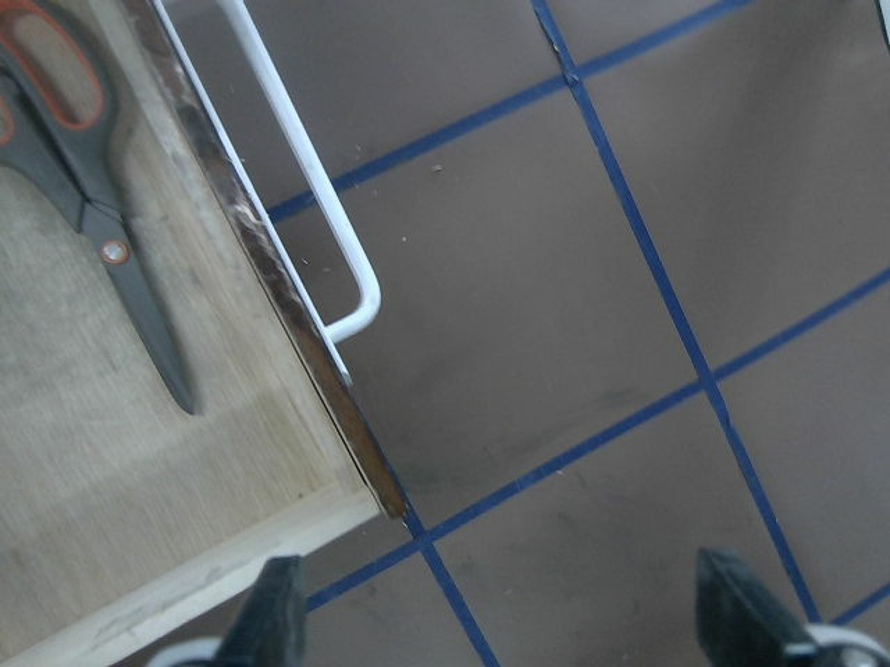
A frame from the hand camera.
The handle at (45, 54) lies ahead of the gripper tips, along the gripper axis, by 173 mm.
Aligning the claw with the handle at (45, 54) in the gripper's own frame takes 212 mm left and 179 mm up.
